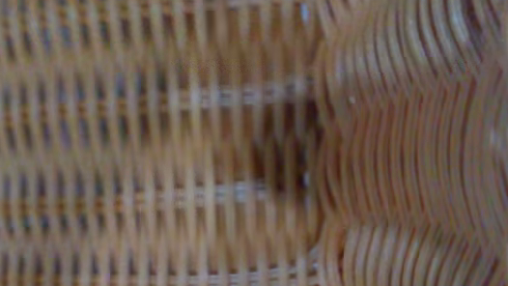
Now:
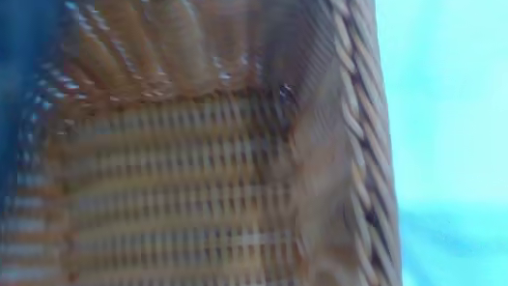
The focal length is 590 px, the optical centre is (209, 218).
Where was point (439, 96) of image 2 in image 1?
out of view
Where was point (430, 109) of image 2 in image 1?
out of view
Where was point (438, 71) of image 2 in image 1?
out of view
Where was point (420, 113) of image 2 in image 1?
out of view
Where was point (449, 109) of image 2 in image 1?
out of view
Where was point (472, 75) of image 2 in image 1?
out of view
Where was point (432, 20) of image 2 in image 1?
out of view
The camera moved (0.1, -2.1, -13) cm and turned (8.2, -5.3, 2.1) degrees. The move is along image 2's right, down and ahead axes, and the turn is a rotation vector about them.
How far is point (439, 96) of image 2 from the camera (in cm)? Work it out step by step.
In image 1: out of view, so can't triangulate
Depth by eye ≈ 28.2 cm
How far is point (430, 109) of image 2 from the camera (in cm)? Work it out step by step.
In image 1: out of view, so can't triangulate
Depth by eye ≈ 28.3 cm
